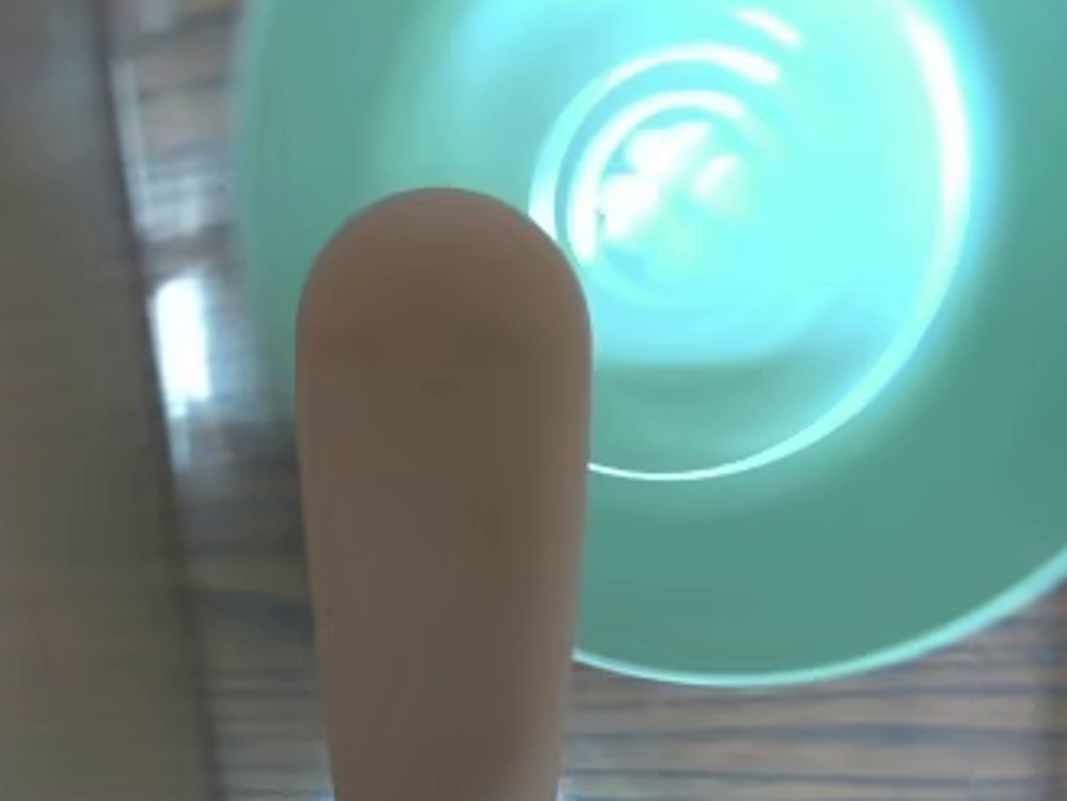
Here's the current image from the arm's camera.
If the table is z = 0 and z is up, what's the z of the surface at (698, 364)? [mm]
19
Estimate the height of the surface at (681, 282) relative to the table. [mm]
18
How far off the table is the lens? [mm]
187
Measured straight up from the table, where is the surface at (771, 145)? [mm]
17
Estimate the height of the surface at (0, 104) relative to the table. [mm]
0
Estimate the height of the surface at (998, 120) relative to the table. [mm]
29
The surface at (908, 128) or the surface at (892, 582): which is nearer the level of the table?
surface at (908, 128)
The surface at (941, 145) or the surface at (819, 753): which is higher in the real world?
surface at (941, 145)
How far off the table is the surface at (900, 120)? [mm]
20
